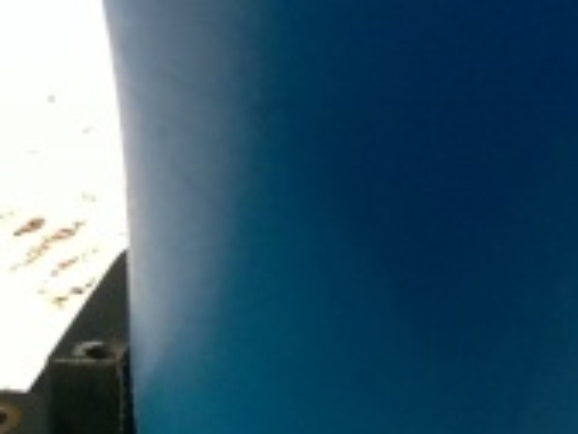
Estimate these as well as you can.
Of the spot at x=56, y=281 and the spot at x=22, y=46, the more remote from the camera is the spot at x=22, y=46.
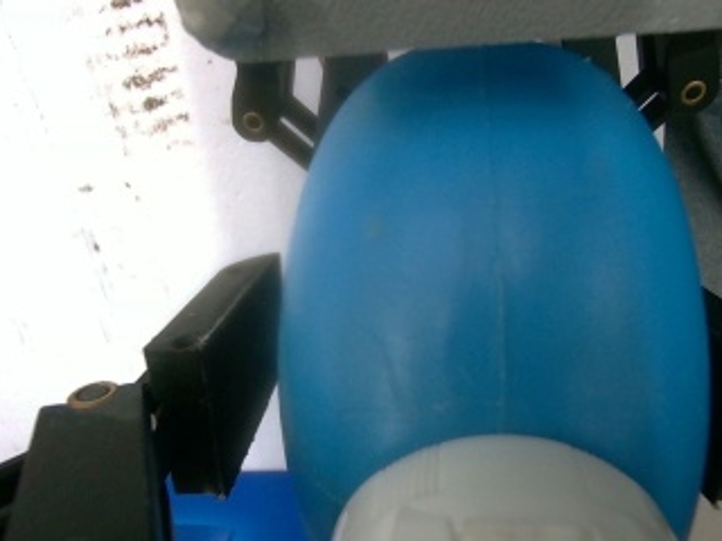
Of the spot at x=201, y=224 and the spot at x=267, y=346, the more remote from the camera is the spot at x=201, y=224.
